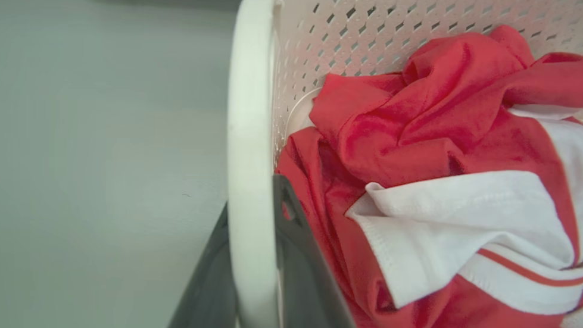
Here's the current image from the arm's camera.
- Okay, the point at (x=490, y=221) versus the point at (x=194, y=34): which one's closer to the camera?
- The point at (x=490, y=221)
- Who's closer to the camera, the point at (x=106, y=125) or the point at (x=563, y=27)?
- The point at (x=563, y=27)
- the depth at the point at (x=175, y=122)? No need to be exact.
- 27 centimeters
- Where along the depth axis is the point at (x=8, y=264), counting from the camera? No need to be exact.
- 22 centimeters
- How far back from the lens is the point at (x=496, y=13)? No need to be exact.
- 19 centimeters
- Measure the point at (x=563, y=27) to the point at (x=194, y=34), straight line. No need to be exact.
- 29 centimeters
